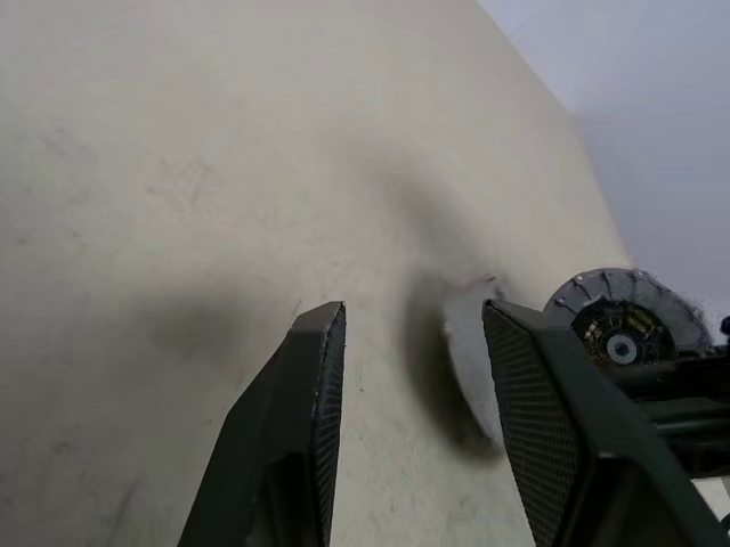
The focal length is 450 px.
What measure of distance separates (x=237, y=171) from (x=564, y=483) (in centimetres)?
13.7

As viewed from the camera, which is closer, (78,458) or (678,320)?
(78,458)

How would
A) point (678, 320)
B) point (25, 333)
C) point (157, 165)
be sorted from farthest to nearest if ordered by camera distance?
point (678, 320) > point (157, 165) > point (25, 333)

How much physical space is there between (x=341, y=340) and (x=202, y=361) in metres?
0.038

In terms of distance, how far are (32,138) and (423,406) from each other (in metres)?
0.153

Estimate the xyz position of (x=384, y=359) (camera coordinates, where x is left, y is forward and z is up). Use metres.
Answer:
(-0.008, 0.175, -0.032)

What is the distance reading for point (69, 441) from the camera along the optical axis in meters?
0.092

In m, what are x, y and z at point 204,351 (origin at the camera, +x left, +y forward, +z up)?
(0.043, 0.121, -0.020)

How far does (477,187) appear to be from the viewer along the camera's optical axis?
0.319 meters

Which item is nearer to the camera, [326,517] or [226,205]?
[326,517]

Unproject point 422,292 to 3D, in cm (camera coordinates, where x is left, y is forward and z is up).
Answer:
(-2.7, 21.3, -0.7)

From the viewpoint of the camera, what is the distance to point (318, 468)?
0.066 metres

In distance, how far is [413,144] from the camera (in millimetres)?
270

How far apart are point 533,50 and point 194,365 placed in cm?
77.5

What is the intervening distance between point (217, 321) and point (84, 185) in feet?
0.162

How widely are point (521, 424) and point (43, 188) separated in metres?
0.120

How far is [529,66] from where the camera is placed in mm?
713

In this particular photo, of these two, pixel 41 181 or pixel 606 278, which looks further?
pixel 606 278

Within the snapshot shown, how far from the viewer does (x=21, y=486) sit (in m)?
0.084

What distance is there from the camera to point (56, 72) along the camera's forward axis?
0.123m

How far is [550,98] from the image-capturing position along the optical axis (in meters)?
0.732

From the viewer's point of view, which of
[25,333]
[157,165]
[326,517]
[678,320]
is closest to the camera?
[326,517]

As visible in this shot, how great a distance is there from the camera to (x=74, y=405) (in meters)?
0.095
